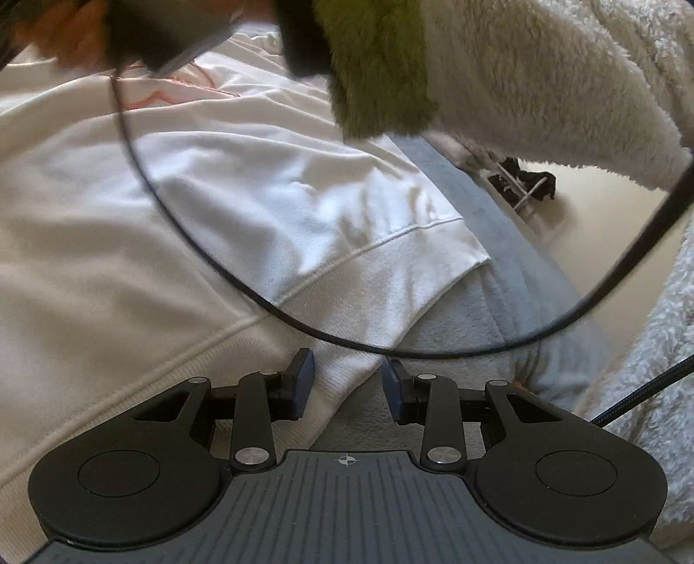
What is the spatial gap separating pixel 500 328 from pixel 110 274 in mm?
314

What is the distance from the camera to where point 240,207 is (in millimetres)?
173

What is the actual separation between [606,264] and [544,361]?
1309 mm

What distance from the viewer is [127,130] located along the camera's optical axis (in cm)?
15.8

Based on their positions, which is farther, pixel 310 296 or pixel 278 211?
pixel 278 211

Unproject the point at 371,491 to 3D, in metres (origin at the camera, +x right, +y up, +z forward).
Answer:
(0.004, -0.040, 0.053)

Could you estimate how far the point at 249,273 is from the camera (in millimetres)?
150

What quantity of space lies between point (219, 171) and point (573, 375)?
44.7cm

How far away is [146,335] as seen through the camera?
0.104 meters

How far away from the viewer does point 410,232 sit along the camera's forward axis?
10.69 inches

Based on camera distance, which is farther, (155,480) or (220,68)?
(220,68)

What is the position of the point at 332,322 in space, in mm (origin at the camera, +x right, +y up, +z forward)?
(-9, -19, 167)

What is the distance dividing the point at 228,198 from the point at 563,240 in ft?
5.356

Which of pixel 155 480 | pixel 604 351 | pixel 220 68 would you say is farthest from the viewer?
pixel 604 351

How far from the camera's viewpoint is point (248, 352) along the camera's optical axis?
130 mm

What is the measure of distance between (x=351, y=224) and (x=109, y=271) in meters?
0.159

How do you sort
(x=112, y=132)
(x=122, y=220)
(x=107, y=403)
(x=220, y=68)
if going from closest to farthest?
1. (x=107, y=403)
2. (x=122, y=220)
3. (x=112, y=132)
4. (x=220, y=68)

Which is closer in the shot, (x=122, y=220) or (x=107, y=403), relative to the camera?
(x=107, y=403)

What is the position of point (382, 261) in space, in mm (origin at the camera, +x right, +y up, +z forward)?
(23, 16, 222)

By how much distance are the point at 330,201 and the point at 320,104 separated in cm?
21.9

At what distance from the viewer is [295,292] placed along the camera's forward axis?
6.37 inches

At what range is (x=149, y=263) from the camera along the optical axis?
11.9cm

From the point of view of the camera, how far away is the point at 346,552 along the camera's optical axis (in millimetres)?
38
